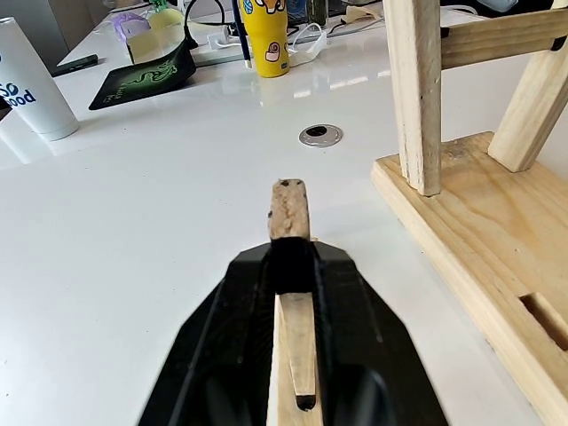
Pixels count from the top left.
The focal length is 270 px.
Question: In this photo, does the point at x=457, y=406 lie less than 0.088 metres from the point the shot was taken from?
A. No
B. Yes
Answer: A.

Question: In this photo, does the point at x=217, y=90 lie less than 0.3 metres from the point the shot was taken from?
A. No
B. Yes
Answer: A.

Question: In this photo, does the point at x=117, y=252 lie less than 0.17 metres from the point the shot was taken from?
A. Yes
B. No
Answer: B.

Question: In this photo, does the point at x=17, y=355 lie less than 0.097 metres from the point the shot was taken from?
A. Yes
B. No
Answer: B.

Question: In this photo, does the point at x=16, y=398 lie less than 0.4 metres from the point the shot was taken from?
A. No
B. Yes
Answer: B.

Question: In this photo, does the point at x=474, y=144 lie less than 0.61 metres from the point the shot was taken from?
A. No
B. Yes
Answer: B.

